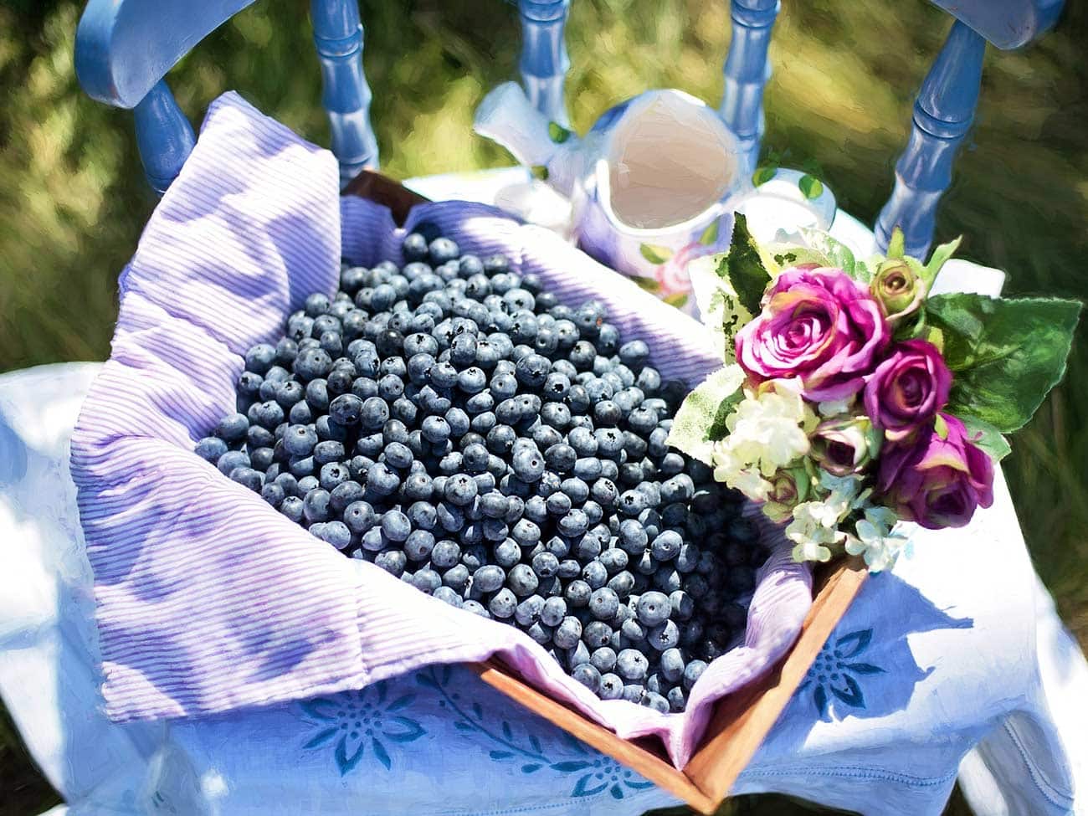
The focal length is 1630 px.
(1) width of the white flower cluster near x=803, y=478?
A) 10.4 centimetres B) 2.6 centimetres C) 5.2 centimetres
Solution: C
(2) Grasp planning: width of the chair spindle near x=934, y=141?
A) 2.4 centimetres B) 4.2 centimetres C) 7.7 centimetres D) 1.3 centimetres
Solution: A
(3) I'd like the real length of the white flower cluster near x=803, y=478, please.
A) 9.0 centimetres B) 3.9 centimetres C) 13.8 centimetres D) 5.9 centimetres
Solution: A
